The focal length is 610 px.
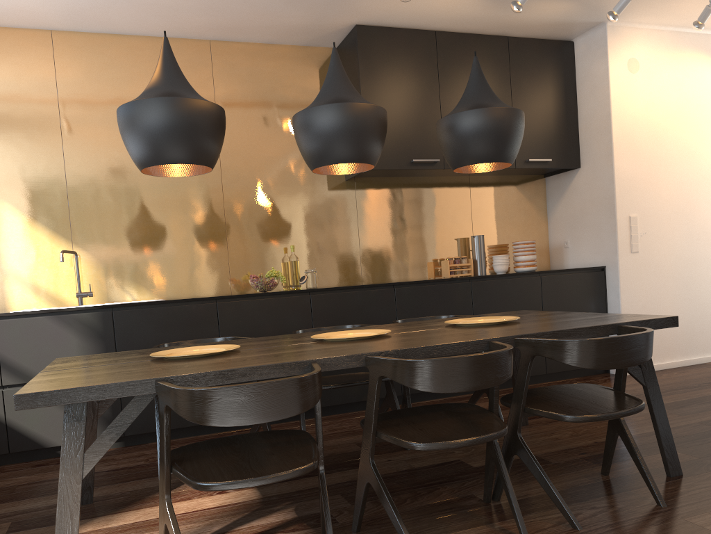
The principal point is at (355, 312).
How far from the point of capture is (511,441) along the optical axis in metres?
2.38

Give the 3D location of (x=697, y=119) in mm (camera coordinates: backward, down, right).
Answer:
(-5150, -1619, 2868)

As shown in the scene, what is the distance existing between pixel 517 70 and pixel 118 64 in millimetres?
3063

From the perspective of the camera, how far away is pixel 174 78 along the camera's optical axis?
2.34m

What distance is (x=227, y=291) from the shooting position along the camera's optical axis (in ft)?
15.3

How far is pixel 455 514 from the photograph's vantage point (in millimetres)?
2375

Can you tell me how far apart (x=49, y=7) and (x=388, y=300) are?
289cm

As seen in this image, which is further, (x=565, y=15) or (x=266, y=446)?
(x=565, y=15)

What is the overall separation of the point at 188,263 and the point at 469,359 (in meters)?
3.14

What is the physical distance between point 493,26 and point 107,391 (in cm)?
418

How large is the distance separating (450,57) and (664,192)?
6.82ft

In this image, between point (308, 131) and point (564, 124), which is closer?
point (308, 131)

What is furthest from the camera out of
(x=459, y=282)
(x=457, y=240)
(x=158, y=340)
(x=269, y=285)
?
(x=457, y=240)

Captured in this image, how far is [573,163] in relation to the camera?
17.0 feet

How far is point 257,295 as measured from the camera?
4049mm

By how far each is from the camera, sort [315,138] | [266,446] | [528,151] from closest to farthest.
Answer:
[266,446], [315,138], [528,151]

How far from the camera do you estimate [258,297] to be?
407cm

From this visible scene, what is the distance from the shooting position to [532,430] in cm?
351

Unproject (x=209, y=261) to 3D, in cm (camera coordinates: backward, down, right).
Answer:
(-463, -39, -110)

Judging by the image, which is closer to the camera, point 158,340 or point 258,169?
point 158,340

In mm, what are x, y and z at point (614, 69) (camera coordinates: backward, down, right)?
(-4838, -1920, 2038)

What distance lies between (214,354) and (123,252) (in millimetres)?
2375

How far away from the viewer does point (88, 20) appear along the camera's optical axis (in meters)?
4.12
